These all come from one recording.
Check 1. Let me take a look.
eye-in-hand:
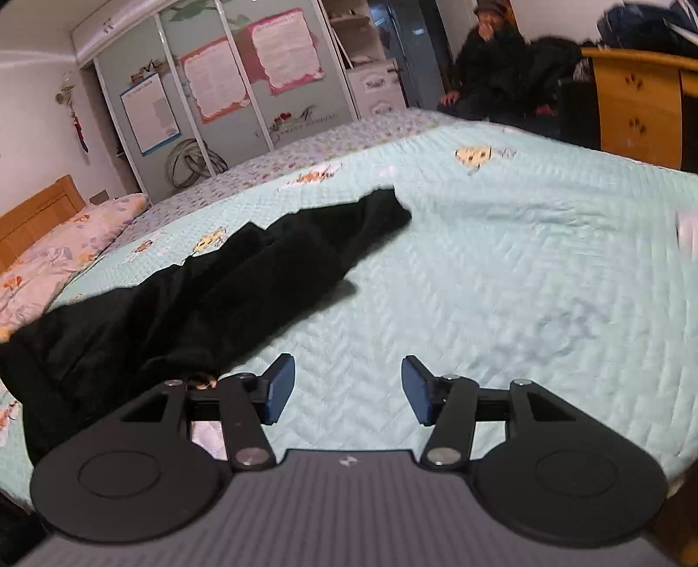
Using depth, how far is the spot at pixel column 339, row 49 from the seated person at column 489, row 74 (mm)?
approximately 1261mm
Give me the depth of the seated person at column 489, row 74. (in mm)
approximately 1540mm
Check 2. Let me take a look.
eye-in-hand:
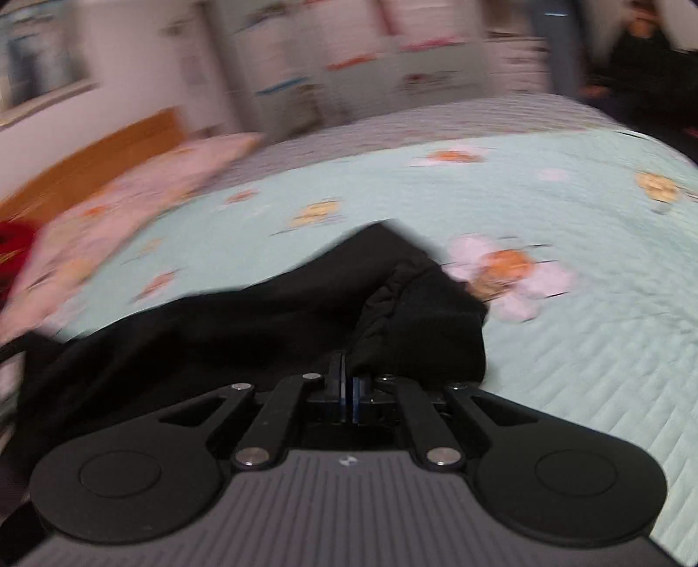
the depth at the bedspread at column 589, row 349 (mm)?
approximately 190mm
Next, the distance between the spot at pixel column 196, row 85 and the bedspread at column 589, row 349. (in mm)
approximately 3086mm
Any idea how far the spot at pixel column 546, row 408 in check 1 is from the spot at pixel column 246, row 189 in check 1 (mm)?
approximately 1095mm
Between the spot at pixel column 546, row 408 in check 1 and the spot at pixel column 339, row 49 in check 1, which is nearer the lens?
the spot at pixel column 546, row 408 in check 1
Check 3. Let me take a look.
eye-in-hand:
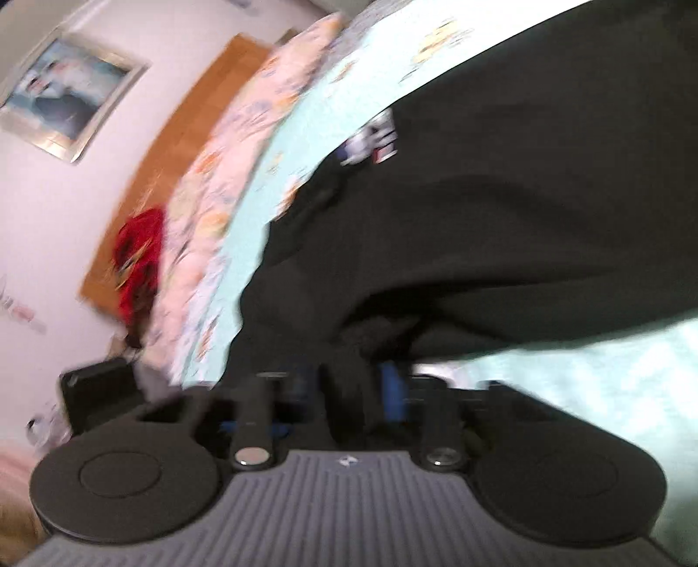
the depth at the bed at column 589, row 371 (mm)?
approximately 98mm
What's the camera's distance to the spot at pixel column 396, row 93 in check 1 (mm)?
approximately 2342mm
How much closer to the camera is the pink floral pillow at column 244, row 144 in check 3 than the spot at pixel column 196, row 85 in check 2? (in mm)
1082mm
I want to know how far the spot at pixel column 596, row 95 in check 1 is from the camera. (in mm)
approximately 873mm
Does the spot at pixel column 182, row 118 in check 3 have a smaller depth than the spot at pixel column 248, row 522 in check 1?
no
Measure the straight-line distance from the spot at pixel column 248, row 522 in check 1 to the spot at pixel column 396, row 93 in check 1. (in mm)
approximately 2839mm
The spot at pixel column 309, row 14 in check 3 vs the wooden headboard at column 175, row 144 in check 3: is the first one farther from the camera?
yes
